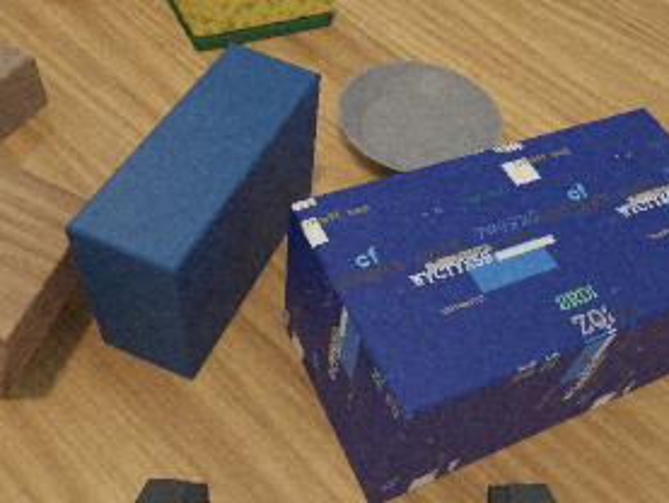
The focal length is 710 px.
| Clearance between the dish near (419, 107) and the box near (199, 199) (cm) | 2 |
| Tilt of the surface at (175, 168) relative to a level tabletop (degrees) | 0 |
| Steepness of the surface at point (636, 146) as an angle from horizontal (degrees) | 0 |
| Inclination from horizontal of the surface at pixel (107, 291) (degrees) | 90 |
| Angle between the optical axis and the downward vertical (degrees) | 38 |
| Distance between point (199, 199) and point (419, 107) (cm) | 13 |
